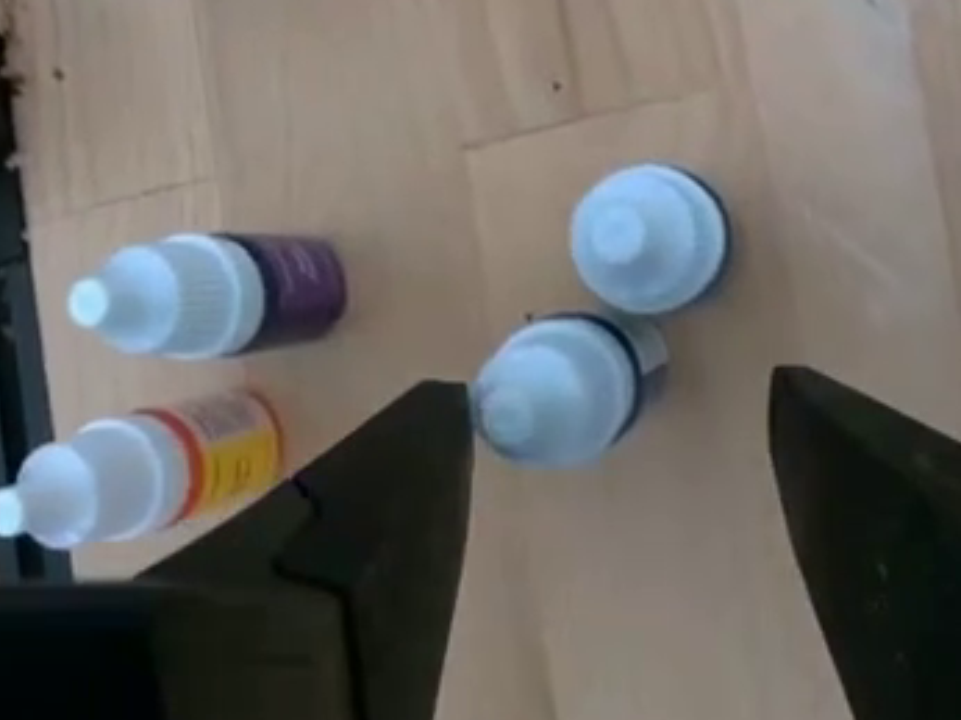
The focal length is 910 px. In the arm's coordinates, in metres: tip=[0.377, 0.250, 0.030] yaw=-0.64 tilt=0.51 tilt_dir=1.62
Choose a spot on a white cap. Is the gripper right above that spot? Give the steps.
White cap: at (648, 223)
Spot straight below the gripper: (625, 399)
Gap right in the picture ≈ 0.006 m
Gap up in the picture ≈ 0.021 m
Picture right, in the arm's axes = (cos(yaw), sin(yaw)) = (cos(-0.64), sin(-0.64)) = (0.802, -0.597)
Picture up, in the arm's axes = (-sin(yaw), cos(yaw)) = (0.597, 0.802)
Move = gap right × picture right + gap up × picture up = 0.006 × (0.802, -0.597) + 0.021 × (0.597, 0.802) = (0.017, 0.013) m
New position = tip + move = (0.377, 0.250) + (0.017, 0.013) = (0.394, 0.263) m
Distance to move = √(0.017² + 0.013²) = 0.021 m
Lined up (within 0.02 m)? 0.021 ≥ 0.02, so no
